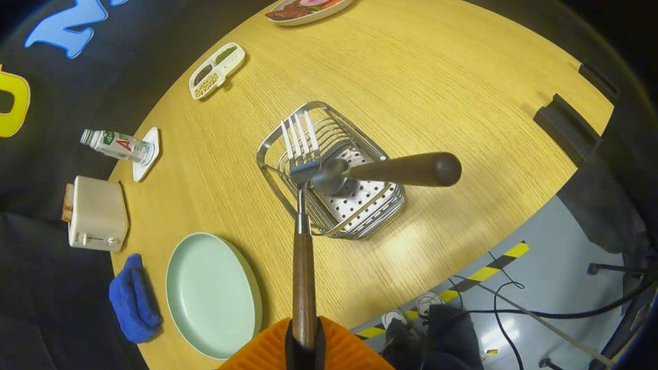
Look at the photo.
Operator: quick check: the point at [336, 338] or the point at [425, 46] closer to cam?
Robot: point at [336, 338]
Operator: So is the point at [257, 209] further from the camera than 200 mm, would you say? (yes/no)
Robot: Yes.
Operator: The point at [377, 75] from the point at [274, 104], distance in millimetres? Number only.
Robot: 155
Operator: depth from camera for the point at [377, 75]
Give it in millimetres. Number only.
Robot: 288
